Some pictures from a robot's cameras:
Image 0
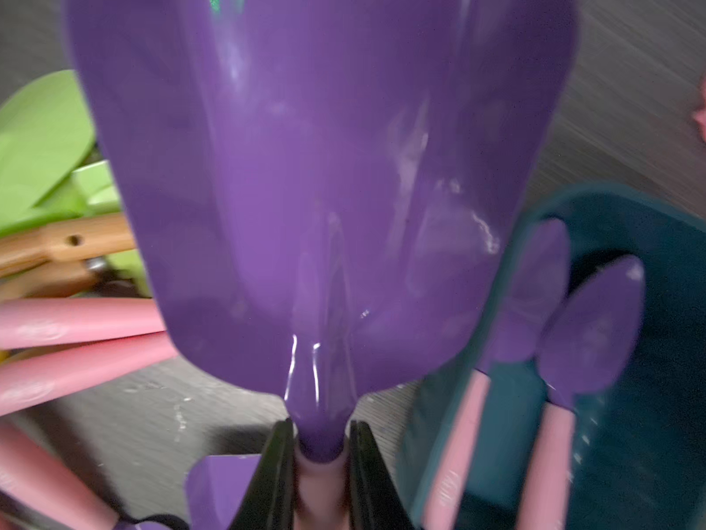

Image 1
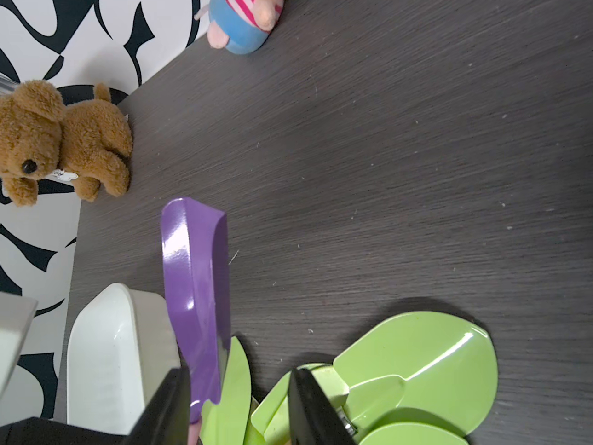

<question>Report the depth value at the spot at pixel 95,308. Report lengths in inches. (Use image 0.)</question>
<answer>6.3</answer>
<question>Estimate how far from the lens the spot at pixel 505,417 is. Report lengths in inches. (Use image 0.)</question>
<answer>9.2</answer>
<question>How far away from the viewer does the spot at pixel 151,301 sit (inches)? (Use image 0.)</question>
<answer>6.8</answer>
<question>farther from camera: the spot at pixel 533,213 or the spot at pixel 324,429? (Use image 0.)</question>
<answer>spot at pixel 533,213</answer>
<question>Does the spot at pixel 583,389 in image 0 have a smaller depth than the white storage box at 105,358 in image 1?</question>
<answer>Yes</answer>
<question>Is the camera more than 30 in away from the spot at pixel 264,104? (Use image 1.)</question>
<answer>No</answer>
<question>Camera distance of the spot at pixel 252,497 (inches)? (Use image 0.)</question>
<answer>2.4</answer>
